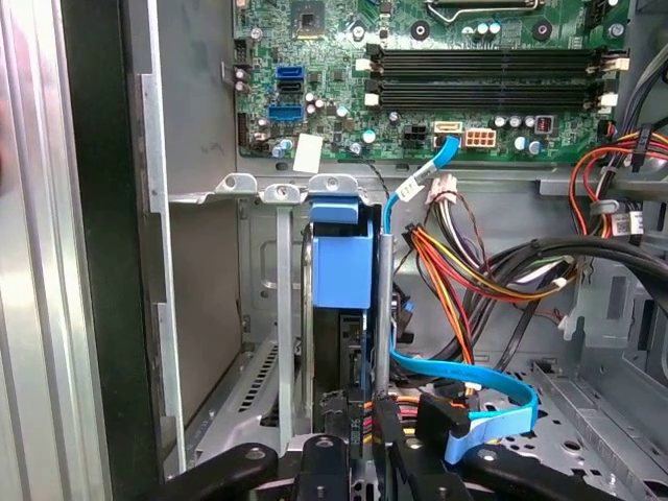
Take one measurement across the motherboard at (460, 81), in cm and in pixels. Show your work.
Physical size ≈ 23.6 cm
Opposite edges: (234, 81), (617, 81)
Size in the image = 617 − 234 = 383 px
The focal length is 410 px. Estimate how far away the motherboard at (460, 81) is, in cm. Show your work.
Distance = focal length × physical size ÷ size in the image = 410 × 23.6 ÷ 383 = 25.3 cm
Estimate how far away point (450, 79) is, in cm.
26.3
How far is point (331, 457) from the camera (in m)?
0.104
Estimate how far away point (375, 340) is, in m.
0.166
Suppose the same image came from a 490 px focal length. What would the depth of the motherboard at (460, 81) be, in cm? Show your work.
Distance = focal length × physical size ÷ size in the image = 490 × 23.6 ÷ 383 = 30.2 cm
